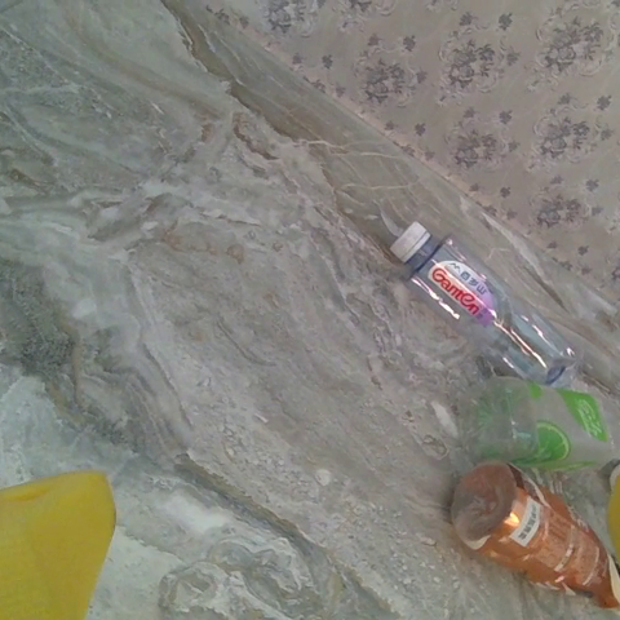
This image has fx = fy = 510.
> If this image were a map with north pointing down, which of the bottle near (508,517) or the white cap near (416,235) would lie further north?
the bottle
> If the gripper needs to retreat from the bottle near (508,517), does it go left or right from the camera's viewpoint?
left
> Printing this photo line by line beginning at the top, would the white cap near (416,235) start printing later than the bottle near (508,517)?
no
